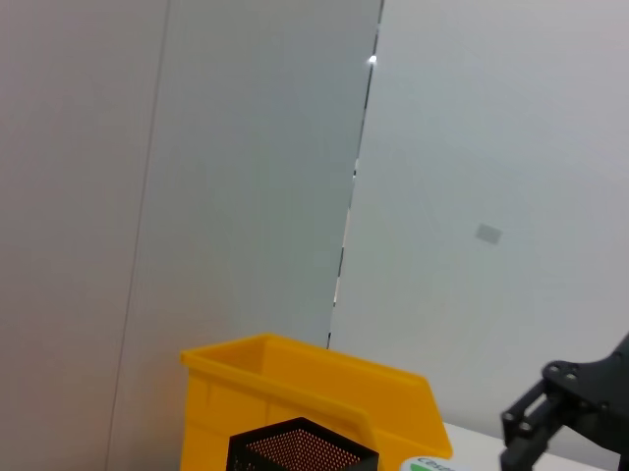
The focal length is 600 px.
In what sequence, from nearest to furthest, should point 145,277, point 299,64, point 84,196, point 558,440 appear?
1. point 84,196
2. point 145,277
3. point 299,64
4. point 558,440

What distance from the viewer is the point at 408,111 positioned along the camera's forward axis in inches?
33.04

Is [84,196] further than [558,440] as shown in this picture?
No

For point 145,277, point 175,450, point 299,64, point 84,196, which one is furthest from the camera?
point 299,64

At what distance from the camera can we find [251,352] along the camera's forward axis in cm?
60.9

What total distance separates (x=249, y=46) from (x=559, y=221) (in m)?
0.449

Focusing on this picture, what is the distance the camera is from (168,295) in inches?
22.29

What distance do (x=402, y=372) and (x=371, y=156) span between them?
1.253ft

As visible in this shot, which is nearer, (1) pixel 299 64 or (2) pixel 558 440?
(1) pixel 299 64

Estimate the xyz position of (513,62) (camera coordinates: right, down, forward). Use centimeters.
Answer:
(26.9, -23.0, 78.9)

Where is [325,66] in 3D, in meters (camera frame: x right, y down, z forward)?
(0.023, -0.216, 0.754)

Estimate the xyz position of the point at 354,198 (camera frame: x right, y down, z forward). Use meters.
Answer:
(0.068, -0.057, 0.868)

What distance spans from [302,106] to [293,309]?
25.8 cm

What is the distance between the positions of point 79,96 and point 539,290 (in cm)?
60.2

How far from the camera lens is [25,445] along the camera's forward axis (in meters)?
0.456

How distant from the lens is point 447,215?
0.822 metres

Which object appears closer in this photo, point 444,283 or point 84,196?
point 84,196

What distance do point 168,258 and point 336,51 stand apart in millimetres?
374

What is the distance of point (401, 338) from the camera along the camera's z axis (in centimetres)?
84.8

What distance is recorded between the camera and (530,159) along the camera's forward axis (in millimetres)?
784

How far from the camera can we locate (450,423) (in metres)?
0.826

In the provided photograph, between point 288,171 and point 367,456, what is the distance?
15.57 inches

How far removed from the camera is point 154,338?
55.8cm
